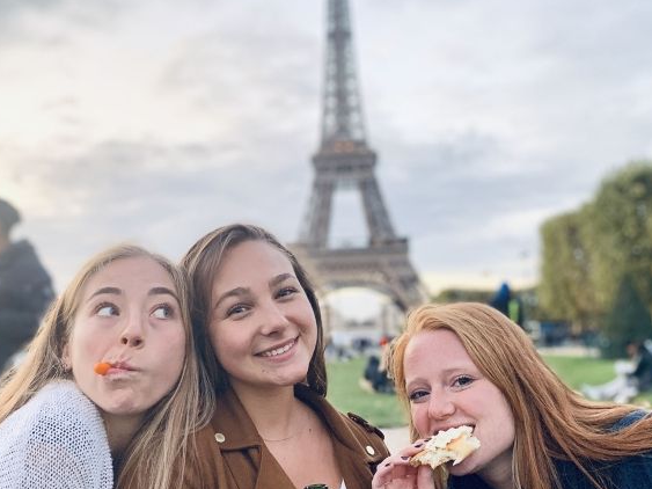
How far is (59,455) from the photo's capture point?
201 cm

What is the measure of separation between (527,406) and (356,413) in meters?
0.87

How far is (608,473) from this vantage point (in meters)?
2.40

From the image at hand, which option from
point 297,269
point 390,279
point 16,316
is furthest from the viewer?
point 390,279

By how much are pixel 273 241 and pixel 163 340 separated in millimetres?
593

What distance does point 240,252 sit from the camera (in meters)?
2.63

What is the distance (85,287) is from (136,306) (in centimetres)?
21

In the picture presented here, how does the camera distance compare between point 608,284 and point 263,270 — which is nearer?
point 263,270

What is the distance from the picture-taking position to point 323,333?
2.99m

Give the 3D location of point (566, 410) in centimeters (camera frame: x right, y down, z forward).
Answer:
(75, 52, 249)

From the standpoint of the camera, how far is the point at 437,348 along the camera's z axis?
2489mm

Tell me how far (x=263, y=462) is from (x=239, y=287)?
22.0 inches

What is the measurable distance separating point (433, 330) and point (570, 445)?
54cm

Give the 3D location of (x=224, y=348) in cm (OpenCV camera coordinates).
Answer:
(-33, 34, 251)

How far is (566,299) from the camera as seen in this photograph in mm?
42476

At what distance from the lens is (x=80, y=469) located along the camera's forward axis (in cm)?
204

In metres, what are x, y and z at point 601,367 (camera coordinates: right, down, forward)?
(7.60, 3.42, 22.01)

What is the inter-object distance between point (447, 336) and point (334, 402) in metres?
0.73

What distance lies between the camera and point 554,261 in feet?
143

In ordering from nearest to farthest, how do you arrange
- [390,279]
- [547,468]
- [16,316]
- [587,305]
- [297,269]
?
[547,468]
[297,269]
[16,316]
[390,279]
[587,305]

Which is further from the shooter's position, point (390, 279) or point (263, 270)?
point (390, 279)

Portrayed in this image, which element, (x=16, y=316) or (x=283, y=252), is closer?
(x=283, y=252)

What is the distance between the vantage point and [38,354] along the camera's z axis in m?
2.52
